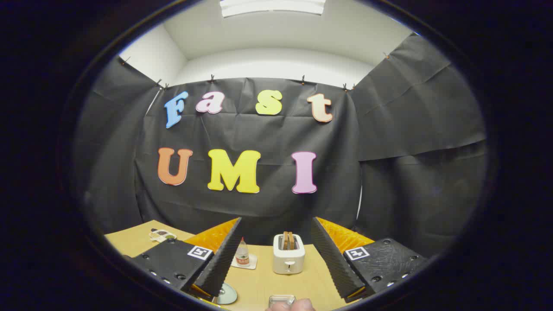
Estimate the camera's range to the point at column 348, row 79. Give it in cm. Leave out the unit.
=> 104.8
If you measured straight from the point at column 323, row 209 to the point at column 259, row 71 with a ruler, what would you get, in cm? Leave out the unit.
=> 143.0
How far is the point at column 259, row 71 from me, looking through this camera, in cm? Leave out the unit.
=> 105.7
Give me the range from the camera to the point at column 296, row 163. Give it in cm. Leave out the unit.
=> 87.4
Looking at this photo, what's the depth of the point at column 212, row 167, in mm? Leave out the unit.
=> 832
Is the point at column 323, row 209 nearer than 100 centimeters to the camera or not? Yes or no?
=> yes
